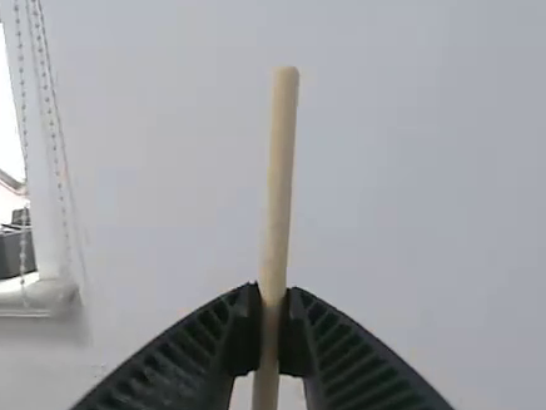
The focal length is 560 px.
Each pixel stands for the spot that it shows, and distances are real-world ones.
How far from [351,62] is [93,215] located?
0.833ft

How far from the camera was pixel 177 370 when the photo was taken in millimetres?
96

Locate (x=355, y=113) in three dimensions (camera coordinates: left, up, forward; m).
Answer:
(-0.055, 0.061, 0.373)

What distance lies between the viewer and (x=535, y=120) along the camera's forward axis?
0.33m

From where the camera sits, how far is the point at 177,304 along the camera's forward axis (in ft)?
1.52

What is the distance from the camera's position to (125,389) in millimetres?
92

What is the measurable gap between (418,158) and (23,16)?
0.34 metres

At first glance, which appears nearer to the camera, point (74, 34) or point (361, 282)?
point (361, 282)

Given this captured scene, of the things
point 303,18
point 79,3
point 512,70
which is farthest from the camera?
point 79,3

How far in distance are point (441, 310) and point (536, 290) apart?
2.42 inches

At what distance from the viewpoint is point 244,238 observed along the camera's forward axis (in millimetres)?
426

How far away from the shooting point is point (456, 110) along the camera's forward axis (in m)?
0.35

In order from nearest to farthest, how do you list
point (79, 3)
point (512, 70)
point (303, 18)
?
point (512, 70) → point (303, 18) → point (79, 3)

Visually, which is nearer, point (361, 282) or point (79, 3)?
point (361, 282)

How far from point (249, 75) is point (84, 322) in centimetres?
26.7

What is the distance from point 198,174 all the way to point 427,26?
0.648ft

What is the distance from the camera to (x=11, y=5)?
1.564 ft

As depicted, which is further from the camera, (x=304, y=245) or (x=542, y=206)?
(x=304, y=245)

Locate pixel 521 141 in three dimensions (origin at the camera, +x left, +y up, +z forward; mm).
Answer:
(-151, 39, 334)

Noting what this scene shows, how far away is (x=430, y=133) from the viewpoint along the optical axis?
0.35 m

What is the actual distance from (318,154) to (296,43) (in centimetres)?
7.7

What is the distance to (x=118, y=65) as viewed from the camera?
447 mm

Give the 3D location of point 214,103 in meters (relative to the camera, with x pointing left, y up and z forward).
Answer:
(0.043, 0.075, 0.416)
